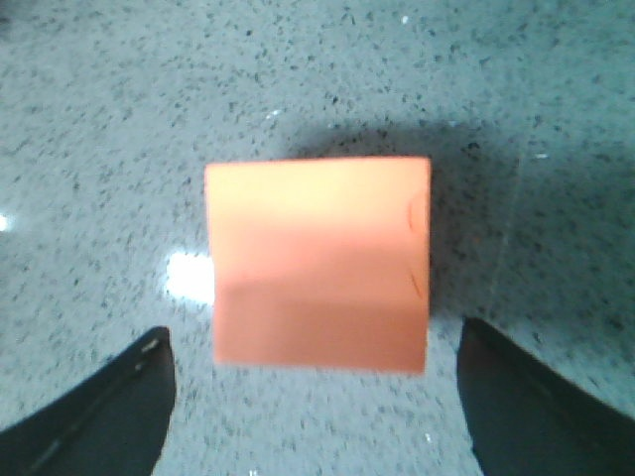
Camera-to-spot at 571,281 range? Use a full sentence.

Looking through the camera, the spot at 571,281 is about 18 centimetres away.

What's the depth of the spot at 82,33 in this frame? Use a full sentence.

The distance from the camera to the spot at 82,33 is 21 centimetres.

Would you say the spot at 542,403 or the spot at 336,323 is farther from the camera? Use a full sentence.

Out of the spot at 542,403 and the spot at 336,323, the one further from the camera is the spot at 336,323.

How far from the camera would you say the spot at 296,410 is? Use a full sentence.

Relative to the camera, the spot at 296,410 sits at a depth of 20 centimetres.

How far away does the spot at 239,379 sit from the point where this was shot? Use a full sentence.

The depth of the spot at 239,379 is 21 centimetres.

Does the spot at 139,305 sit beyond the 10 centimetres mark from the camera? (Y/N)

Y

